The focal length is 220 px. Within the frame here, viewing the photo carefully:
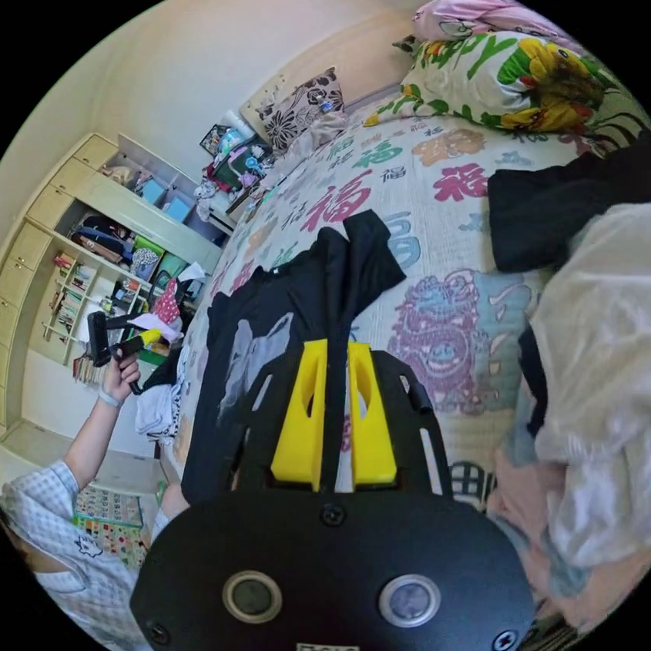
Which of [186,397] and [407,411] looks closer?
[407,411]

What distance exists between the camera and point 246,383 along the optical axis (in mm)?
377

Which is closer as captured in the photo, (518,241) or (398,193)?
(518,241)

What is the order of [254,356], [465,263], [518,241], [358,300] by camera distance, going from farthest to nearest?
1. [254,356]
2. [358,300]
3. [465,263]
4. [518,241]

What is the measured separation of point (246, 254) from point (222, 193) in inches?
59.10

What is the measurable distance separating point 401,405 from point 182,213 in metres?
3.162

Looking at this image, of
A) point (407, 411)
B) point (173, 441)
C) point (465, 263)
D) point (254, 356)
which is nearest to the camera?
point (407, 411)

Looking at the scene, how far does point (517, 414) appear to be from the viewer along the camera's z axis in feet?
0.415

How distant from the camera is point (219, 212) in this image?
68.44 inches

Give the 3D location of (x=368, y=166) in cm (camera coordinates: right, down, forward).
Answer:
(10.5, -41.6, 47.7)

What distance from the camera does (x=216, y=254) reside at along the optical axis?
7.981 ft

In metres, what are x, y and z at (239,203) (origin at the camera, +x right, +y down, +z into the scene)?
(-0.703, -1.006, 1.576)

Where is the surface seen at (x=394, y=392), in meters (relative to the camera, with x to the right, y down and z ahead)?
(0.028, 0.027, 0.082)

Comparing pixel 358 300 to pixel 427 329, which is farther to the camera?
pixel 358 300

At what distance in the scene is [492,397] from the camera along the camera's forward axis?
15.0 centimetres

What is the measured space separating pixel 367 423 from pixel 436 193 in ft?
1.228

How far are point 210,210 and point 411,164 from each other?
2.000 meters

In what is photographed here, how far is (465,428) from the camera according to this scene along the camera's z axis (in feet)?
0.503

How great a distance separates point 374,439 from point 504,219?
0.266 m

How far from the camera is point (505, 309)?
0.562 ft

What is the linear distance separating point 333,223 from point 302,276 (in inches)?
5.41

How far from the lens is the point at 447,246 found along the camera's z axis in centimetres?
24.2

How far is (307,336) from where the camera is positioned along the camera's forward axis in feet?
1.064
